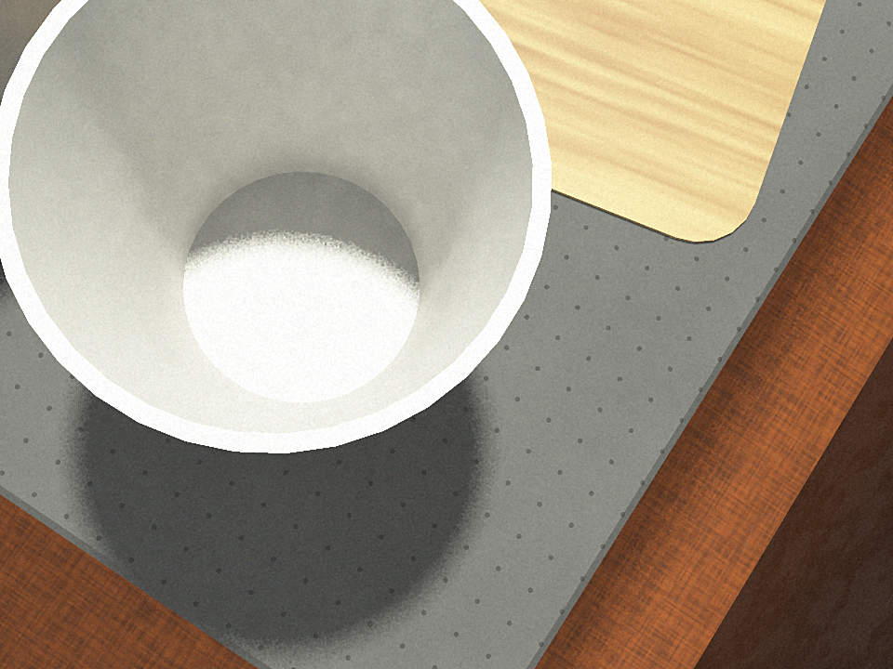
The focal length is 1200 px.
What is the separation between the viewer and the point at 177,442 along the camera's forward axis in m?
0.281

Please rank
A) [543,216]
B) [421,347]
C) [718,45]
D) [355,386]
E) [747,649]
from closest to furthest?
[543,216], [421,347], [355,386], [718,45], [747,649]

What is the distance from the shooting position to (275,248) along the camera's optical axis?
0.935 feet

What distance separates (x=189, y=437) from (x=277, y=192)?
116mm

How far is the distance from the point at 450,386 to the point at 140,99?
0.283ft

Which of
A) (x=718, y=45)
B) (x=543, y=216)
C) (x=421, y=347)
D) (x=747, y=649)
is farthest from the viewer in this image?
(x=747, y=649)

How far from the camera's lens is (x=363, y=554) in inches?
11.04

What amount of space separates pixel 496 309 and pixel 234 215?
0.378 feet

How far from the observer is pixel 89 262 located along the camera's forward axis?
219 mm

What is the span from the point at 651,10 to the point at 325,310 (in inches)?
4.42

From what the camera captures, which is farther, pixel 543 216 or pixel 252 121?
pixel 252 121

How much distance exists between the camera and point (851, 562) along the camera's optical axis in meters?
0.962

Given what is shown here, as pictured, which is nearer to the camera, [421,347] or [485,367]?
[421,347]

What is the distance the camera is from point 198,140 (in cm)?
25.4

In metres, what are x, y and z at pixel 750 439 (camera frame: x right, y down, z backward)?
(0.299, 0.103, -1.187)

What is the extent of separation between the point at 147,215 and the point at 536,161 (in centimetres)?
9.7

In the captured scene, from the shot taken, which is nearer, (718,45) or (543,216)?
(543,216)

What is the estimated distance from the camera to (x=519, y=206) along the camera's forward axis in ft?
0.654

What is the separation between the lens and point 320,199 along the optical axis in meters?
0.288

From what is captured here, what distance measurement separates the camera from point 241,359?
28.1 cm

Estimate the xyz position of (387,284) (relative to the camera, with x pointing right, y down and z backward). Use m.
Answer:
(-0.014, -0.012, -0.286)

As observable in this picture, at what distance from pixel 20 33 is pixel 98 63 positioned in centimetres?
5.6

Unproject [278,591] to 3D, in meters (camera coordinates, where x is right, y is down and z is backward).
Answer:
(-0.039, 0.059, -0.278)
